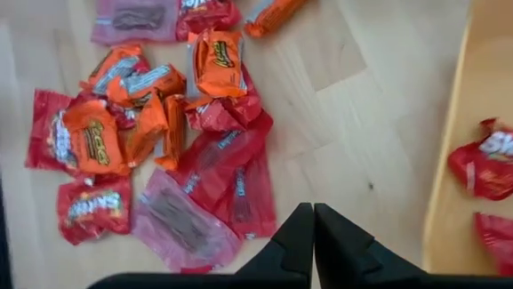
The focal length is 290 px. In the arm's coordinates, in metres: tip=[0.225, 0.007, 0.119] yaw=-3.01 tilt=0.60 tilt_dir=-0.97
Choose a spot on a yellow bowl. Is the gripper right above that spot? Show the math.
Yellow bowl: at (498, 107)
Where the gripper would land: (345, 210)
Error right in the image ≈ 0.112 m
Error up in the image ≈ 0.075 m
Image right, in the arm's axes = (cos(yaw), sin(yaw)) = (cos(-3.01), sin(-3.01)) = (-0.991, -0.131)
Image up, in the arm's axes = (-sin(yaw), cos(yaw)) = (0.131, -0.991)
Move = error right × image right + error up × image up = 0.112 × (-0.991, -0.131) + 0.075 × (0.131, -0.991) = (-0.101, -0.089) m
Target = tip + move = (0.225, 0.007) + (-0.101, -0.089) = (0.124, -0.082) m
Distance to move = √((-0.101)² + (-0.089)²) = 0.135 m
Lined up (within 0.02 m)? 0.135 ≥ 0.02, so no
